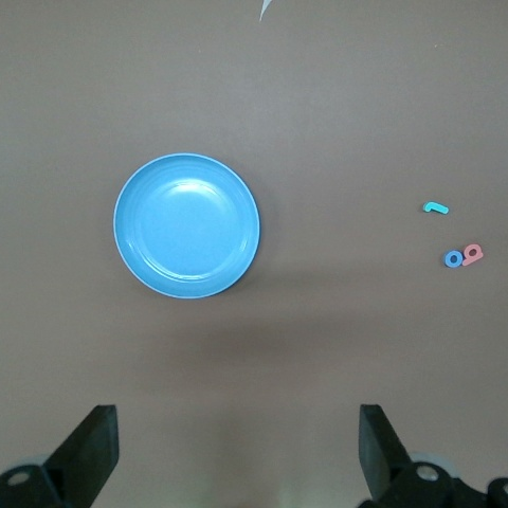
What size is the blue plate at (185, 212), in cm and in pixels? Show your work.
Actual size ≈ 19.7 cm
Edge pixels: (186, 153), (186, 297)
Size in pixels = 297 − 153 = 144 px
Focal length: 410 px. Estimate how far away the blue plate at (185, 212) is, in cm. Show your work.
Depth = focal length × actual size / size in pixels = 410 × 19.7 / 144 = 56.1 cm
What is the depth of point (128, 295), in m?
0.597
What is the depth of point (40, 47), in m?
0.535
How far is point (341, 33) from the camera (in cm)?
53.3
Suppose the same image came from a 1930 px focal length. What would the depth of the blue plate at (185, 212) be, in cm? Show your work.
Depth = focal length × actual size / size in pixels = 1930 × 19.7 / 144 = 264.0 cm
